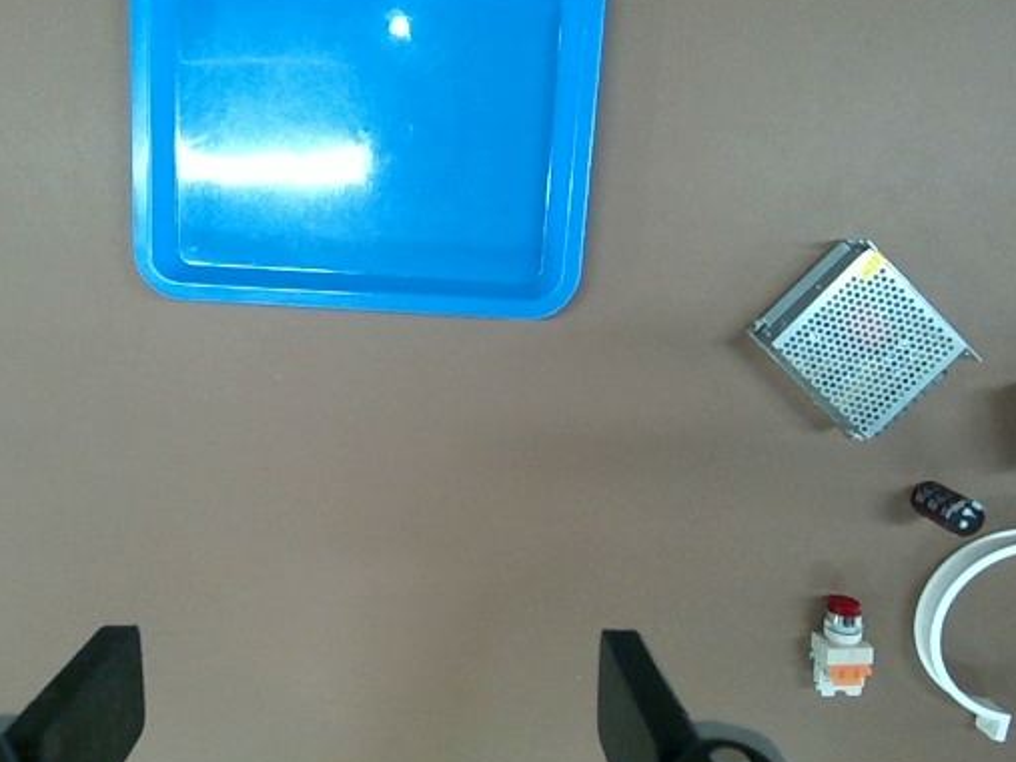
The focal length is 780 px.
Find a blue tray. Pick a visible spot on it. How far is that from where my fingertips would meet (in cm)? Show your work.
Where the fingertips would meet: at (370, 673), depth ~ 16.4 cm
Blue tray: at (365, 99), depth ~ 58.0 cm
Forward = object depth - fingertip depth = 58.0 - 16.4 = 41.6 cm
Right of the fingertips ~ -3.0 cm
Down from the fingertips ~ -27.2 cm
Total distance = sqrt(forward**2 + right**2 + down**2) = sqrt(41.6**2 + (-3.0)**2 + (-27.2)**2) = 49.8 cm
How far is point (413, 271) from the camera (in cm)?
60.4
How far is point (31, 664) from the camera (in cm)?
67.8
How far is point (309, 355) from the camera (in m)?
0.619
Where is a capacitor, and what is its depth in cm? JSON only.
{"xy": [958, 512], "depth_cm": 57.7}
